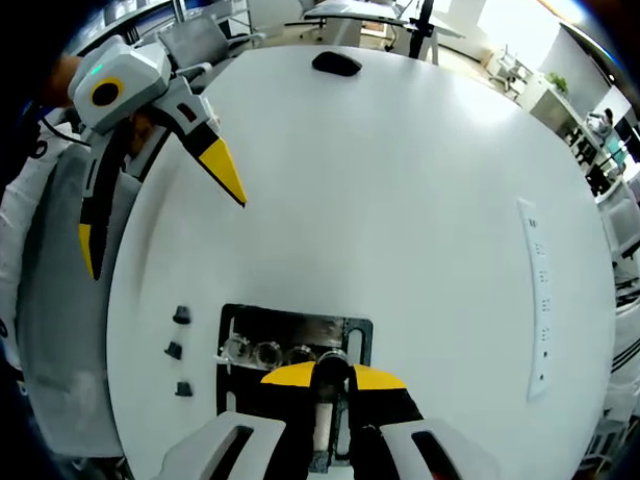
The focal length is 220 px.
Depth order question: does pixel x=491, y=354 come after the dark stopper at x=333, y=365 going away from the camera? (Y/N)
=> Y.
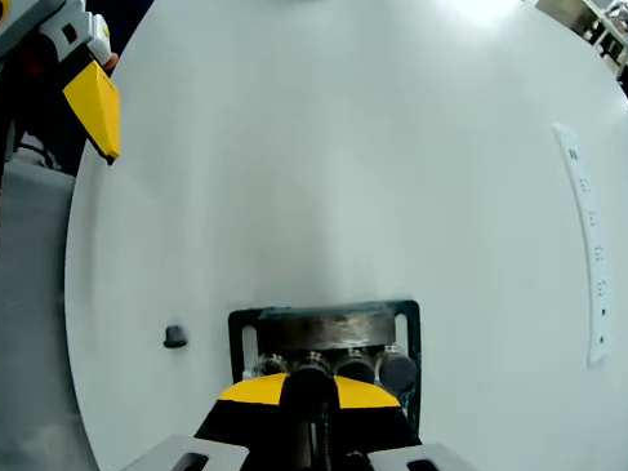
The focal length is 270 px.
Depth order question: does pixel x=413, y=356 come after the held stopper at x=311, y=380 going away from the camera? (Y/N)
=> Y.
